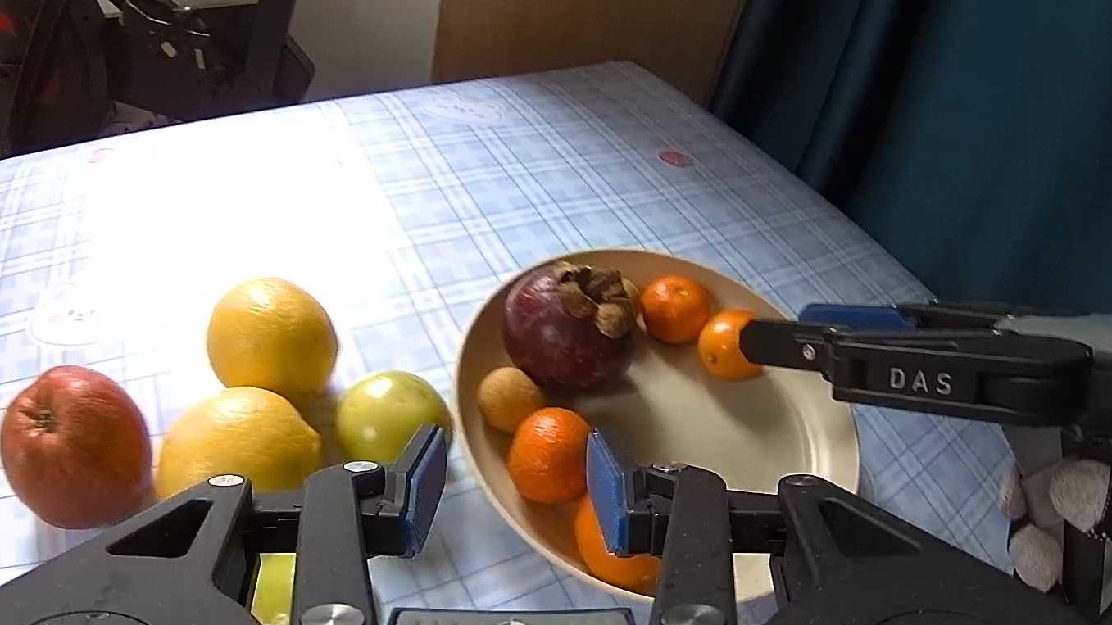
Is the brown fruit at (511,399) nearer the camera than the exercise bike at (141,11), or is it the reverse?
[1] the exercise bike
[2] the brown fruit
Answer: [2]
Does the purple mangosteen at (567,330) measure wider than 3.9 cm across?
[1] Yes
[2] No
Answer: [1]
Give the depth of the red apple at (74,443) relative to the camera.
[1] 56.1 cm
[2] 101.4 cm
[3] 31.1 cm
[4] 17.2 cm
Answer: [4]
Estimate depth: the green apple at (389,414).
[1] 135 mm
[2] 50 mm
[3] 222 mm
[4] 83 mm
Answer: [3]
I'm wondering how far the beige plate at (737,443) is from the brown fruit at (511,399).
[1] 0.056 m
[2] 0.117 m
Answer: [2]
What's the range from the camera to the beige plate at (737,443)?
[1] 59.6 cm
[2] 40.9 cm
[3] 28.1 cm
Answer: [3]
